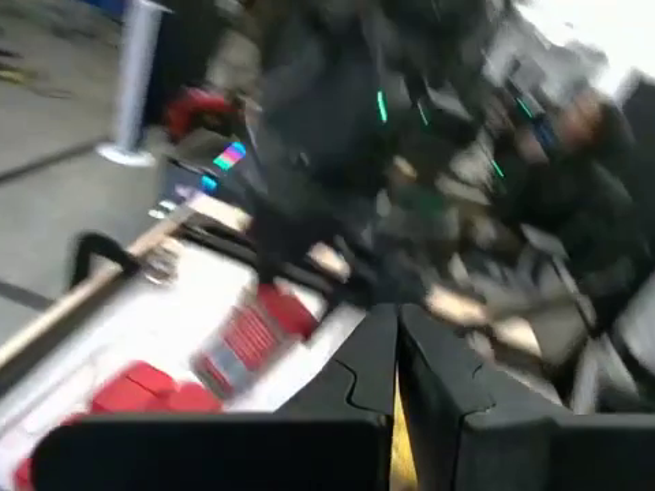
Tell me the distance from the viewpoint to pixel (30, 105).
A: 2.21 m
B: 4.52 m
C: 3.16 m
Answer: C
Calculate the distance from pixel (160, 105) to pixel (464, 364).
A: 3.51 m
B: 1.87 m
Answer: A
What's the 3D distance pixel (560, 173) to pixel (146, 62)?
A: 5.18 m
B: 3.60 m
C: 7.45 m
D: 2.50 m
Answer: D
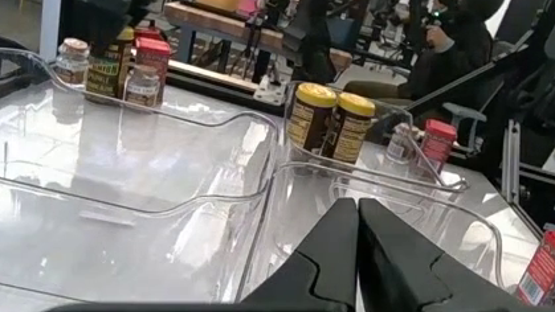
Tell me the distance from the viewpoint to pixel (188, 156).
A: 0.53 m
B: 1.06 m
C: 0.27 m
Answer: A
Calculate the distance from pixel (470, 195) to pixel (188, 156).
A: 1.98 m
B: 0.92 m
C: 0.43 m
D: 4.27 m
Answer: C
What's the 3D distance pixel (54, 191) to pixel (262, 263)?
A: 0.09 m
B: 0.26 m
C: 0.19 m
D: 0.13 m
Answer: C
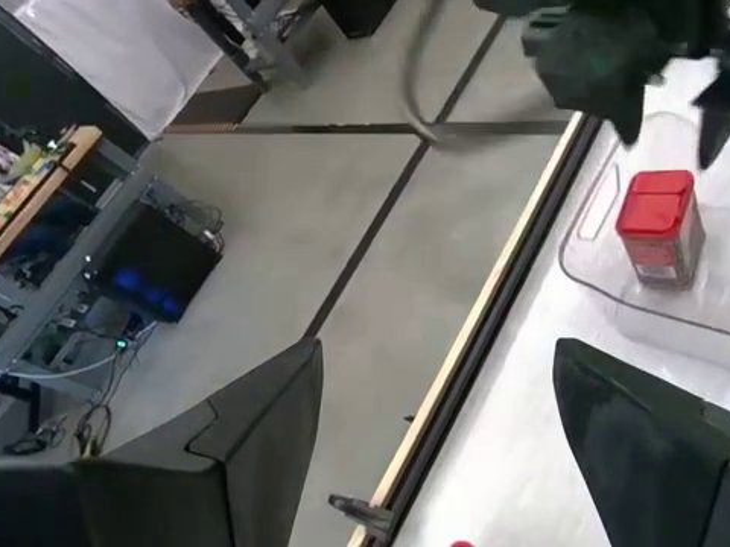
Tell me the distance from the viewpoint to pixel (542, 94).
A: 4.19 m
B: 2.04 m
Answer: B
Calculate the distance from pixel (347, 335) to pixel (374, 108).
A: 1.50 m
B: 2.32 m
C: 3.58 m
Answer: A
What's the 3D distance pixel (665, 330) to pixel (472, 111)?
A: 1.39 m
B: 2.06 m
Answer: B
